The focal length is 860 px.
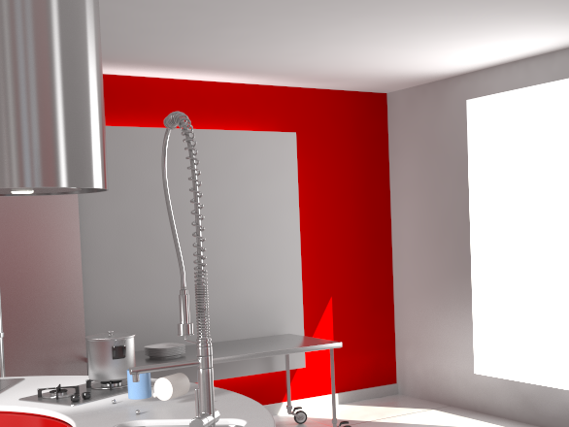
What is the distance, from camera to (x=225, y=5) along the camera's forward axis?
442 centimetres

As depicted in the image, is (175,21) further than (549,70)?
No

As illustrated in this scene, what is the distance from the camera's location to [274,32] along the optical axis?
5.04 metres

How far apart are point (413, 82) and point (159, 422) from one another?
4748mm

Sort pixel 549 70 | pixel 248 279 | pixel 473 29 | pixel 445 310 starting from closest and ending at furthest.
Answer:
pixel 473 29 < pixel 549 70 < pixel 248 279 < pixel 445 310

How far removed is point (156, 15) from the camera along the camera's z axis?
4.59 metres

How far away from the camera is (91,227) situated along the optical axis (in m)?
5.80

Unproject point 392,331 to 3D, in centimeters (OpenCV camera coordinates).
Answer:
(94, 102, 737)

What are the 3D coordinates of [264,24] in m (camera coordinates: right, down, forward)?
(-0.11, -1.04, 4.85)

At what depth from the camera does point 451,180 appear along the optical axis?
671 centimetres

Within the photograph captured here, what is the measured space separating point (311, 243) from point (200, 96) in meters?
1.46

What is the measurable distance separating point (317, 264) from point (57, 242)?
2230mm

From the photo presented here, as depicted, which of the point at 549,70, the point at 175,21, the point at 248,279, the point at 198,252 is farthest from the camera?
the point at 248,279

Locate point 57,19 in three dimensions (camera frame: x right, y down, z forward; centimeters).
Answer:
(-81, -69, 320)

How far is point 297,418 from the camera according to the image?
21.0 ft

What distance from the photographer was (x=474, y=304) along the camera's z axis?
21.4 feet

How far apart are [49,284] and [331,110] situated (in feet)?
9.09

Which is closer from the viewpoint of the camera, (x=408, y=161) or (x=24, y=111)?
(x=24, y=111)

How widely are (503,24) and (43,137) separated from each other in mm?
2918

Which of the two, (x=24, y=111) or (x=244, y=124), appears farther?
(x=244, y=124)

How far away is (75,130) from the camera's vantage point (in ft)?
10.6

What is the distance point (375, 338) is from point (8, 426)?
14.9ft

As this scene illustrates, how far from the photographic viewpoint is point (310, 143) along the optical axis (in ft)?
23.0
